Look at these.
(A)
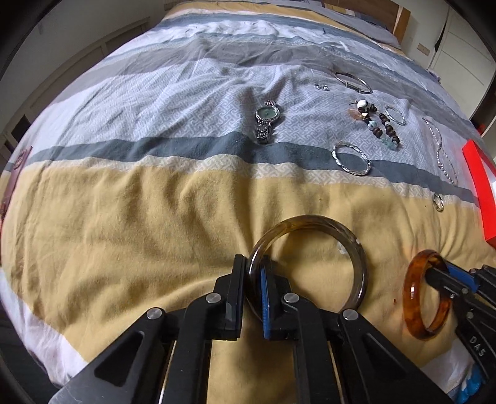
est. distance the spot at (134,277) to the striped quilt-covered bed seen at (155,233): 34 mm.
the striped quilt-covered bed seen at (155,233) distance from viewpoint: 116 mm.
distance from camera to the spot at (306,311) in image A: 69 mm.
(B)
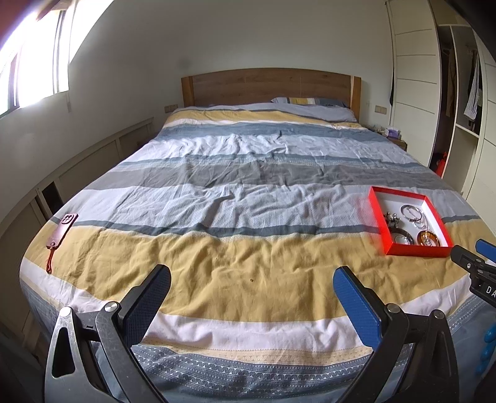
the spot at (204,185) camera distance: 542 mm.
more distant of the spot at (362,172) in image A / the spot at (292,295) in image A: The spot at (362,172) in image A.
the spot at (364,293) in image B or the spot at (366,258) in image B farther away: The spot at (366,258) in image B.
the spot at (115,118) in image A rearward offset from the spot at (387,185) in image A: 27 mm.
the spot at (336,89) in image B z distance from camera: 1517 mm.
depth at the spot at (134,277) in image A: 103 mm.
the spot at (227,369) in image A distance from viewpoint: 84 mm.
